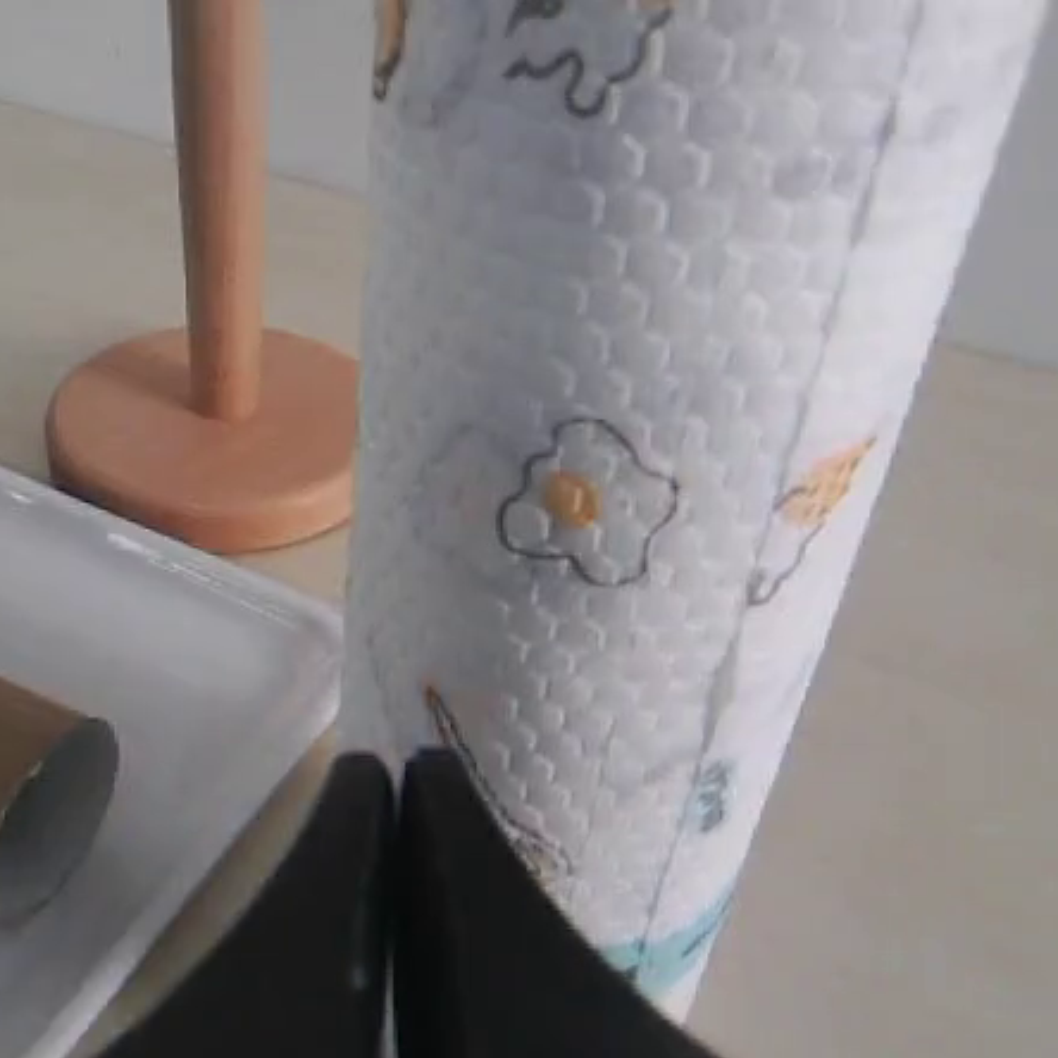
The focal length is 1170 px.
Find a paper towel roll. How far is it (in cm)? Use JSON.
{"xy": [675, 225], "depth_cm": 12.8}
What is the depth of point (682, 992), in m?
0.23
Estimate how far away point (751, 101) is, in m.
0.12
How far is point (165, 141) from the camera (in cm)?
71.4
